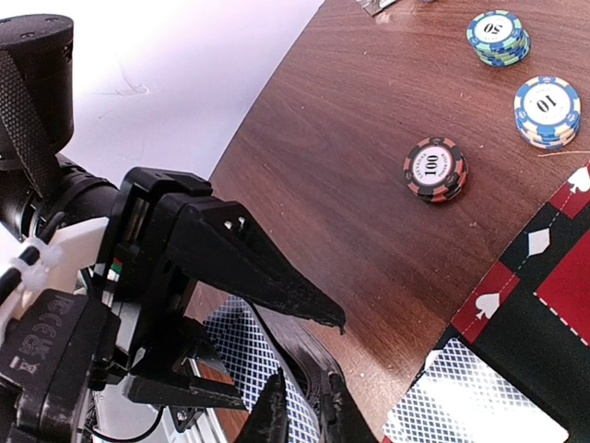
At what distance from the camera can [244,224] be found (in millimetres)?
144

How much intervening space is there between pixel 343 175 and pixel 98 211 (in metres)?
0.178

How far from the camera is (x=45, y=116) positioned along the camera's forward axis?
0.320 feet

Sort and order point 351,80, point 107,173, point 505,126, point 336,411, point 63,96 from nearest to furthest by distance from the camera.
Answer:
point 336,411 → point 63,96 → point 505,126 → point 351,80 → point 107,173

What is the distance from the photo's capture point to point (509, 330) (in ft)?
0.414

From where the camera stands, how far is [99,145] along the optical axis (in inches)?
15.12

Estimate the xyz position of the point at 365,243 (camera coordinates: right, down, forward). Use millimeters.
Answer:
(45, 17, 210)

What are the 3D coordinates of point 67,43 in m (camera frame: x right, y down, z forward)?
(-0.096, -0.072, 0.090)

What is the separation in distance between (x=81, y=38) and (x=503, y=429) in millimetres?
550

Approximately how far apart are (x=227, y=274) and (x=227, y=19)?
405mm

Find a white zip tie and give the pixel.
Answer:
(38, 274)

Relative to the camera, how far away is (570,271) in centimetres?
11.1

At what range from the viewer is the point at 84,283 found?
0.349 ft

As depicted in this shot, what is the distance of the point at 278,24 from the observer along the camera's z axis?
40.1 cm

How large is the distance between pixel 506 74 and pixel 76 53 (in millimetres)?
475

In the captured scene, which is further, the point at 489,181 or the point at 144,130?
the point at 144,130

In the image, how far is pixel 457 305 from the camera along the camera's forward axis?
0.502 feet

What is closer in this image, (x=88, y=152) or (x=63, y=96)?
(x=63, y=96)
